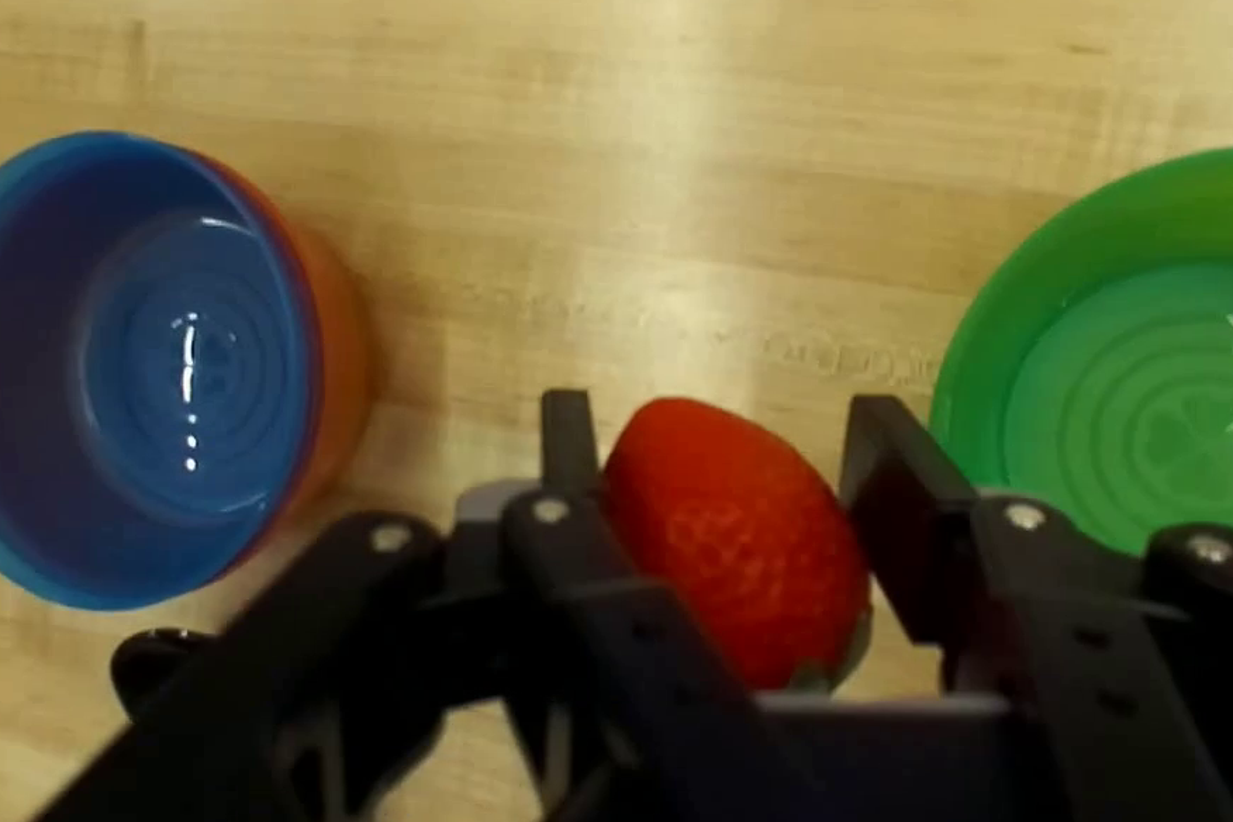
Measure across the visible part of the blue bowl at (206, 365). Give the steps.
True size: about 11.9 cm
Opposite edges: (118, 133), (118, 610)
Size in the image = 610 - 133 = 477 px
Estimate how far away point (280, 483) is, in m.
0.25
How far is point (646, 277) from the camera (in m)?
0.28
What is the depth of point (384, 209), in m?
0.30
